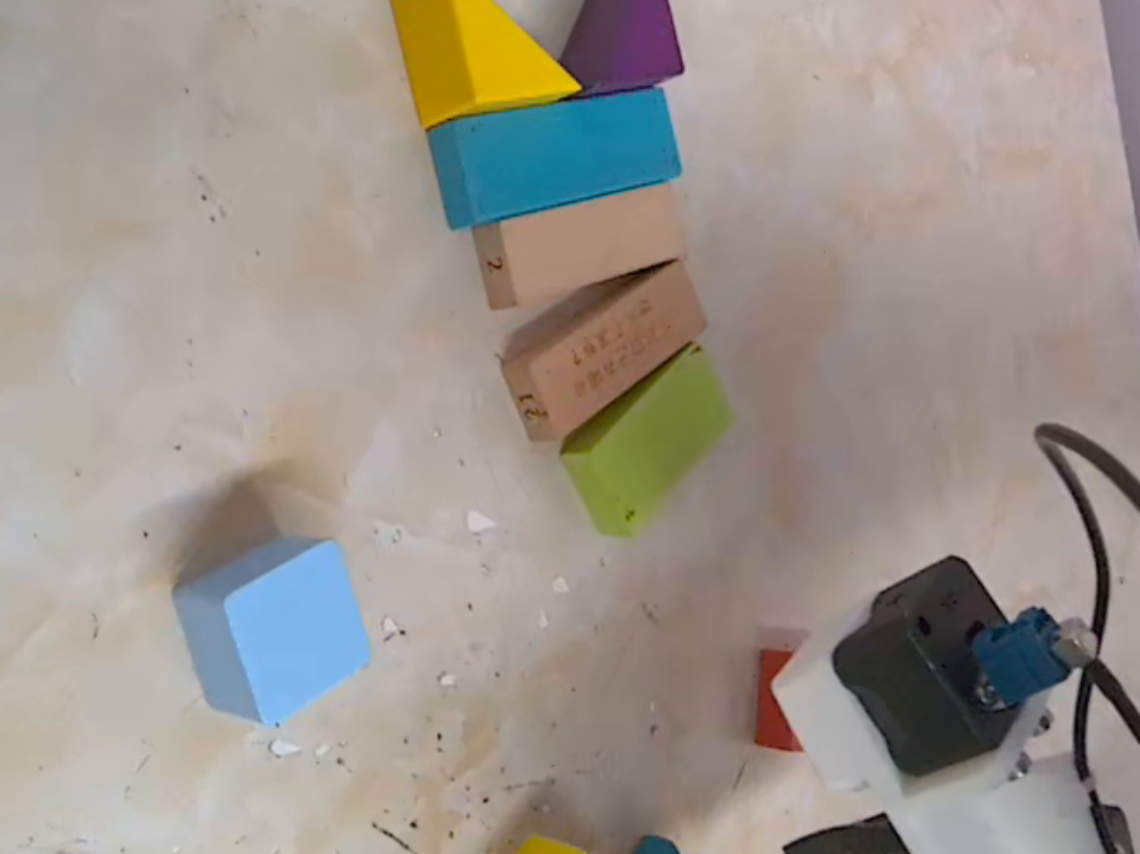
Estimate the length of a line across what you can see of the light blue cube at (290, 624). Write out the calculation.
Actual size ≈ 4.0 cm
Opposite edges: (193, 663), (357, 599)
Apparent size = √((357 − 193)² + (663 − 599)²) = 176 px
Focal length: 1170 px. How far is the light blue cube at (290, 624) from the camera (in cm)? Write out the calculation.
Distance from the camera = focal length × actual size / apparent size = 1170 × 4.0 / 176 = 26.6 cm
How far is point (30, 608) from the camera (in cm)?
26.0
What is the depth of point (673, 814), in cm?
37.8
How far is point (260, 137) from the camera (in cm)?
31.3
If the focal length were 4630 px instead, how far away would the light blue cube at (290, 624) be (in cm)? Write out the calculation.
Distance from the camera = focal length × actual size / apparent size = 4630 × 4.0 / 176 = 105.2 cm
